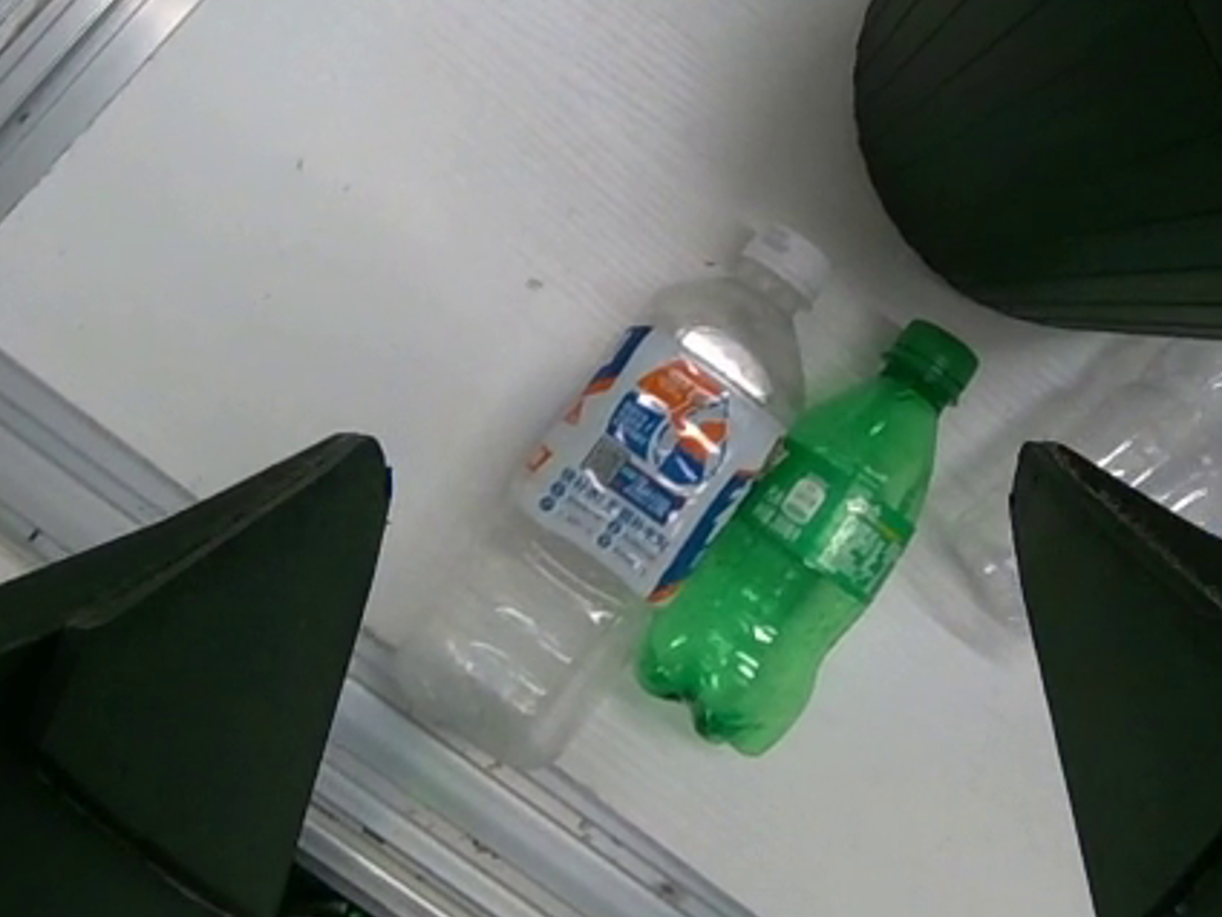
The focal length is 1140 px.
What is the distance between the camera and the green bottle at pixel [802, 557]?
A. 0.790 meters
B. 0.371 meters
B.
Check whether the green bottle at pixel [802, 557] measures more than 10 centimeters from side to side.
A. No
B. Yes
A.
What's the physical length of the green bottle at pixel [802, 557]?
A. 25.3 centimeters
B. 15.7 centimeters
B.
